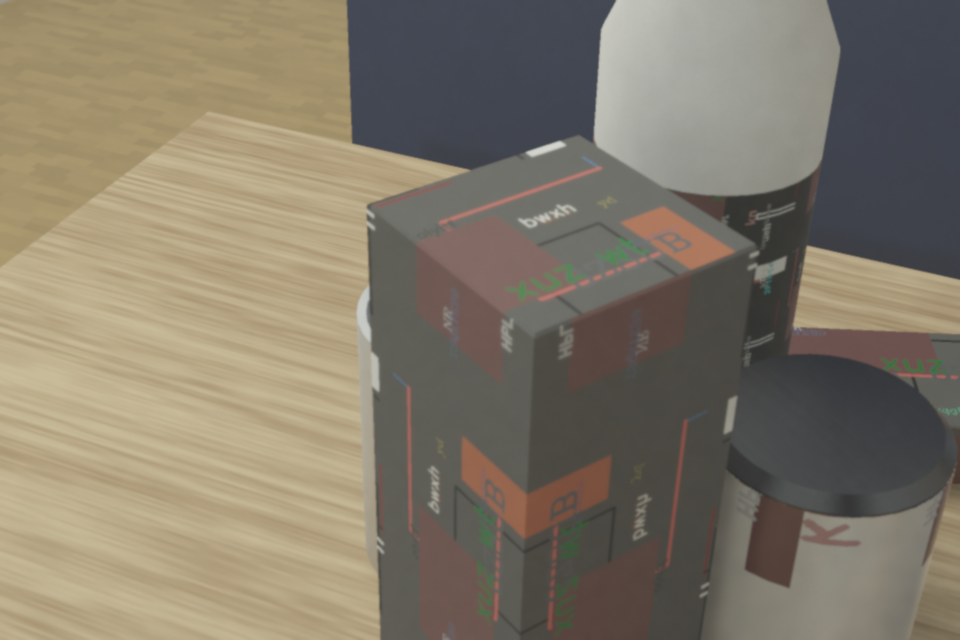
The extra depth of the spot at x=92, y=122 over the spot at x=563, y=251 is 87.3 inches.
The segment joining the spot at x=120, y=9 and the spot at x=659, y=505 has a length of 110.9 inches.
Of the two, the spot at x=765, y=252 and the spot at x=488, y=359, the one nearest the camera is the spot at x=488, y=359.
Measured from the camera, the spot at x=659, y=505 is 15.0 inches away.
